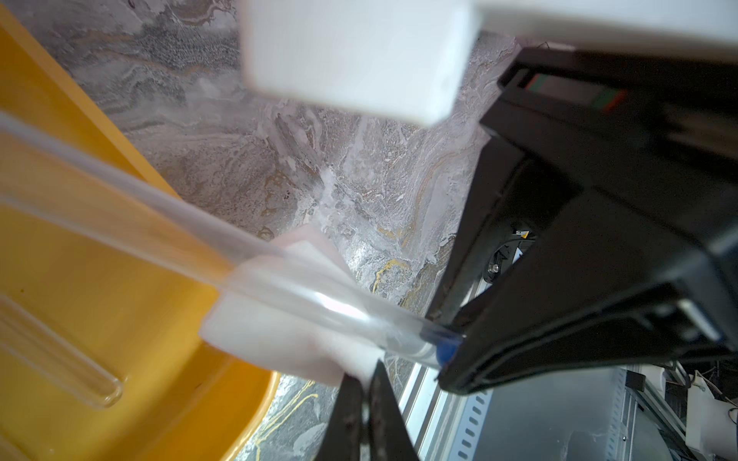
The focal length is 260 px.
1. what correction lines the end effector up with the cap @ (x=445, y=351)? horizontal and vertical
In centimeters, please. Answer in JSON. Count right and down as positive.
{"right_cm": 3.0, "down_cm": -0.5}
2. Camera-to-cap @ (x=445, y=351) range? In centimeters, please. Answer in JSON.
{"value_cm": 9.7}
